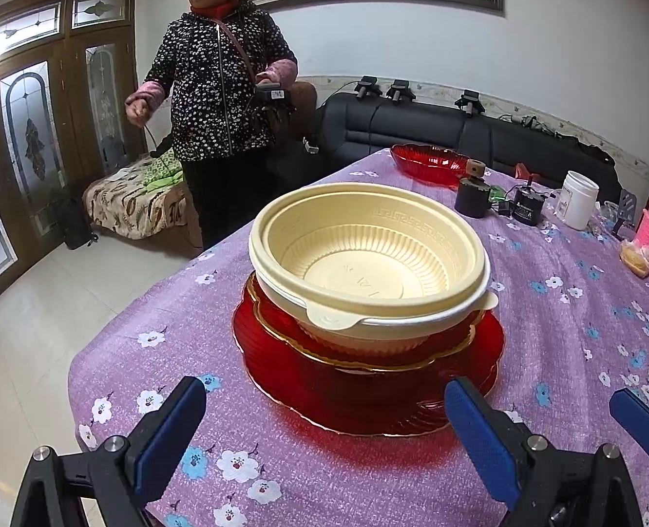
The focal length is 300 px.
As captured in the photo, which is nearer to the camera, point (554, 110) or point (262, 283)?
point (262, 283)

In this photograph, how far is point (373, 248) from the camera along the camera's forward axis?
0.243 m

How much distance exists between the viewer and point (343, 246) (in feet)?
0.800

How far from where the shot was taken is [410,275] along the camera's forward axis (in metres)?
0.219

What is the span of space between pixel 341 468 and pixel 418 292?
0.130 m

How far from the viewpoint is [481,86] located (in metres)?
1.330

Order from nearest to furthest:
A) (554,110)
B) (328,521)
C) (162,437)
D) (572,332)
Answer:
(162,437)
(328,521)
(572,332)
(554,110)

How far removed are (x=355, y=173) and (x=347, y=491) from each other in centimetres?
54.3

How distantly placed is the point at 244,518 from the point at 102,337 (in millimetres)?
226

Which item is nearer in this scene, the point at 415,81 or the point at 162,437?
the point at 162,437

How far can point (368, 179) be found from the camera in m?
0.559

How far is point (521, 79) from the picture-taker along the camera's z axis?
1.186 meters

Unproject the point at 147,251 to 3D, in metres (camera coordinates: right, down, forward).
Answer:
(-1.192, -0.106, 1.773)

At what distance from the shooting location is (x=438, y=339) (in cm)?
15.1

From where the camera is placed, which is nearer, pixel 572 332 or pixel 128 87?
pixel 572 332

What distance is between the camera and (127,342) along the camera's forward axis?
0.226 m

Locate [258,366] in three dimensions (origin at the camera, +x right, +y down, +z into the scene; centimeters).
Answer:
(-4.0, 6.3, 17.3)

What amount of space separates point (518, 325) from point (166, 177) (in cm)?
197.8

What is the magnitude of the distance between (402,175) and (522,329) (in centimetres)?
43.0

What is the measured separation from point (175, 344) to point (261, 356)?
103 millimetres

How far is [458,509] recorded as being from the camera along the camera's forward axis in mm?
125

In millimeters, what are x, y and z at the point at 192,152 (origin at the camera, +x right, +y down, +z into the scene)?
(-458, -398, 927)

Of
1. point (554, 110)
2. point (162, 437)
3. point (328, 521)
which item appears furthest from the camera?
point (554, 110)
